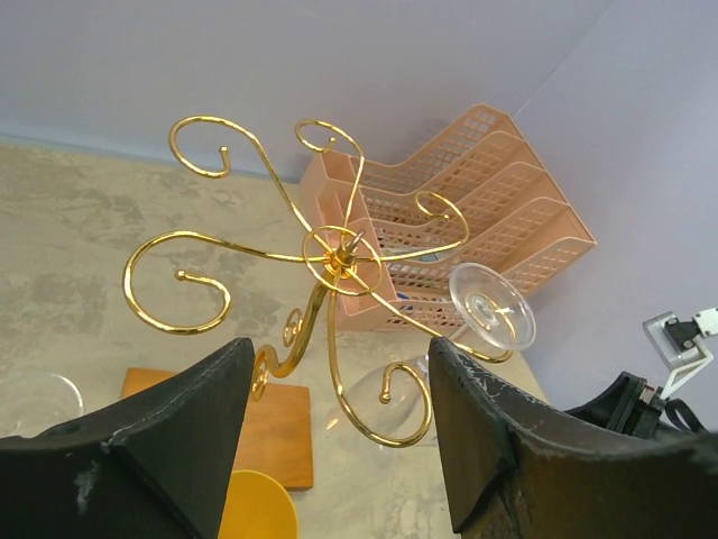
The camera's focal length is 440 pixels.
Input: Could you tell me how far to the left or right the yellow bowl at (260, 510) is from the fingers, in inches? Digits only. Use signs: + is left.
Output: 2.8
Input: How much does the wrist need to advance for the fingertips to be even with the yellow bowl, in inches? Digits only.
Output: 0.4
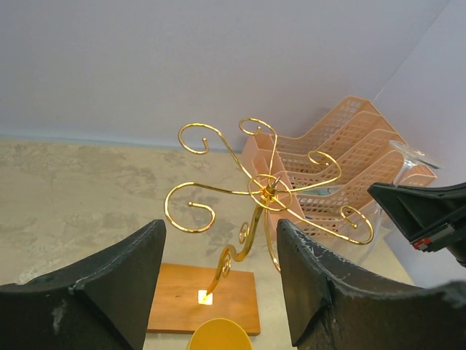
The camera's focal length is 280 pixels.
Input: Could you tell me how far to the left or right the yellow bowl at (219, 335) is from the fingers, in inches? Digits only. Positive means left.
Output: 0.6
Input: How much does the wrist need to advance for the fingertips to be even with the yellow bowl, in inches? Digits only.
Output: 0.7
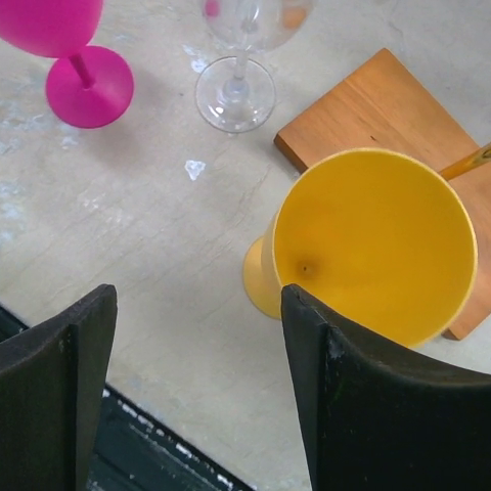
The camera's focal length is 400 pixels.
Input: Could you tell me how far to the left or right the yellow bowl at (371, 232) is from the fingers, in inches? Digits only. Use signs: + is left.
Output: -3.5
Input: How much does the wrist need to advance for the fingertips to be even with the yellow bowl, in inches? Digits only.
Output: 2.2
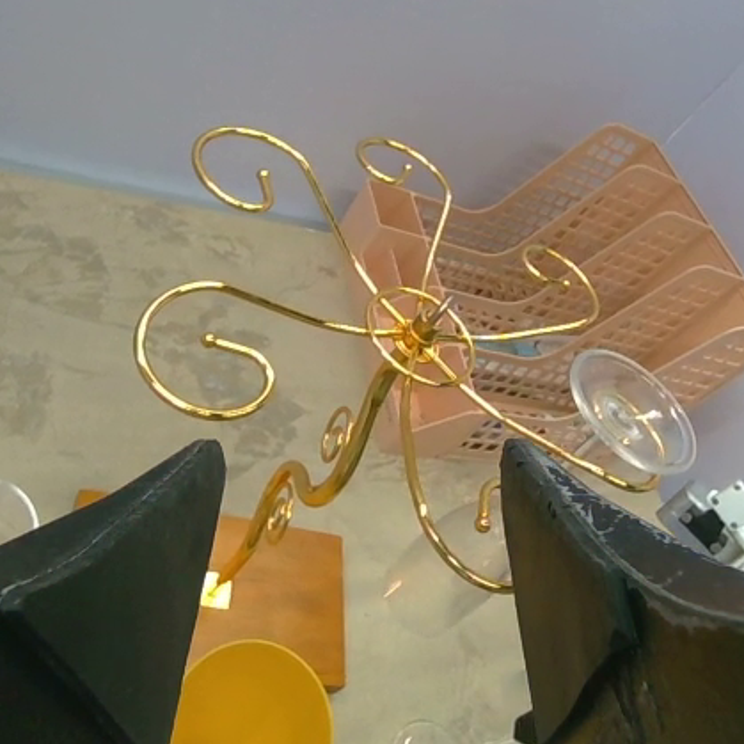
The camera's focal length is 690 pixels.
Input: Could you tell me how far to the left or right the yellow bowl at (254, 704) is from the fingers, in inches? Digits only. Positive means left.
Output: 2.7
Input: How much does the wrist need to advance for the fingertips to be even with the yellow bowl, in inches? Digits only.
Output: 0.8
